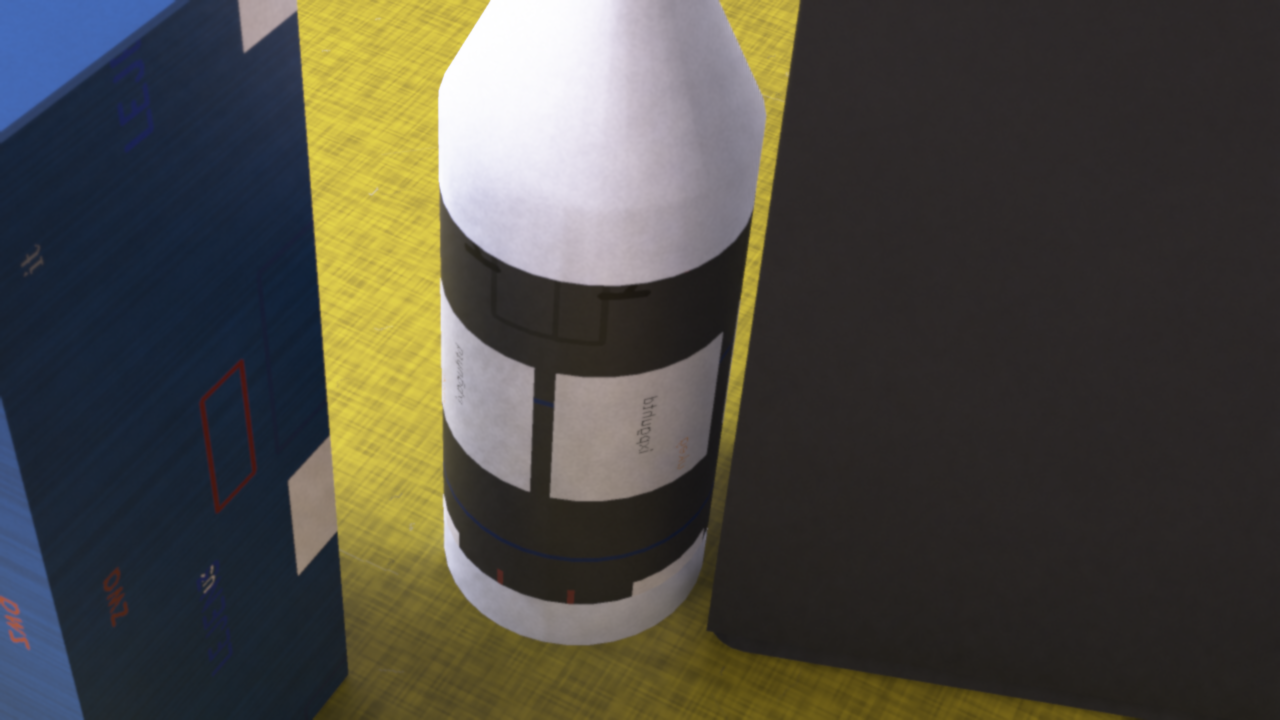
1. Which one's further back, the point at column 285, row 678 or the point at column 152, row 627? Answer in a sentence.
Looking at the point at column 285, row 678 and the point at column 152, row 627, the one further back is the point at column 285, row 678.
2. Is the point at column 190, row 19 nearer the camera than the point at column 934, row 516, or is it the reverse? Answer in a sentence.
Looking at the point at column 190, row 19 and the point at column 934, row 516, the camera sits closer to the point at column 190, row 19.
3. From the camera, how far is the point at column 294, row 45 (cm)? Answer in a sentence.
From the viewpoint of this photo, the point at column 294, row 45 is 28.4 centimeters away.
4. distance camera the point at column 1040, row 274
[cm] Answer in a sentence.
The range from the camera to the point at column 1040, row 274 is 29.2 centimeters.
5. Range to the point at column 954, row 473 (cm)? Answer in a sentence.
The range from the camera to the point at column 954, row 473 is 34.2 centimeters.
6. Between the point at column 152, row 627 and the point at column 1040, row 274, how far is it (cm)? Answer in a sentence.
The Euclidean distance from the point at column 1040, row 274 to the point at column 152, row 627 measures 16.1 centimeters.
